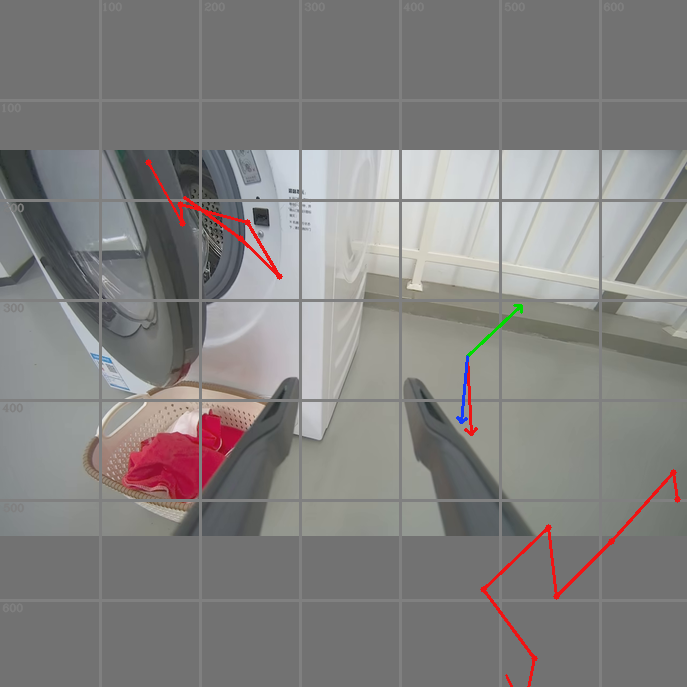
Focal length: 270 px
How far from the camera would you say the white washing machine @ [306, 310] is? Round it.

It's 40 centimeters away.

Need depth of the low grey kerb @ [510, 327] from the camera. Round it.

110 centimeters or so.

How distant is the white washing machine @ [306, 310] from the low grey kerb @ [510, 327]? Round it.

It comes to 104 centimeters.

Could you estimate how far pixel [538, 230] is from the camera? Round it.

It's about 102 centimeters away.

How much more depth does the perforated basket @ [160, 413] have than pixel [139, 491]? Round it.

Roughly 16 centimeters.

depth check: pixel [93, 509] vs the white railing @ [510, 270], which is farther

The white railing @ [510, 270], by depth.

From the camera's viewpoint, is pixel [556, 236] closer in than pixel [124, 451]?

no

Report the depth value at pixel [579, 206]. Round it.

95 centimeters, roughly.

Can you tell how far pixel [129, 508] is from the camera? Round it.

45 centimeters, roughly.

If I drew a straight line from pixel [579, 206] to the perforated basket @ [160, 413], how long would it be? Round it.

About 148 centimeters.

